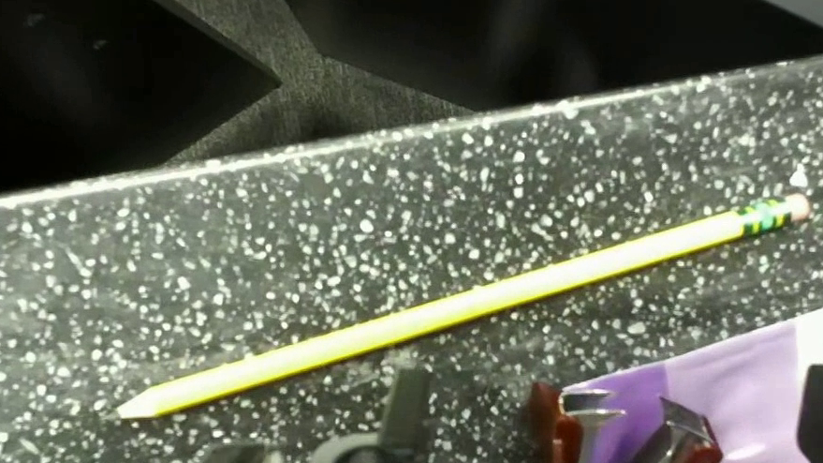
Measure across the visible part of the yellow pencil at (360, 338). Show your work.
Actual size ≈ 19.1 cm
Endpoints: (118, 413), (809, 202)
Apparent size = √((809 − 118)² + (413 − 202)²) = 722 px
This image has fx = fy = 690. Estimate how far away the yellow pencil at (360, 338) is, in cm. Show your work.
Distance = focal length × actual size / apparent size = 690 × 19.1 / 722 = 18.3 cm
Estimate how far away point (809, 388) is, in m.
0.159
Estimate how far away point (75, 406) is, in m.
0.174
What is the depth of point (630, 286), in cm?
19.2
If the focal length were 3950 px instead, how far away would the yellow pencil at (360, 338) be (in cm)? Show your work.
Distance = focal length × actual size / apparent size = 3950 × 19.1 / 722 = 104.5 cm
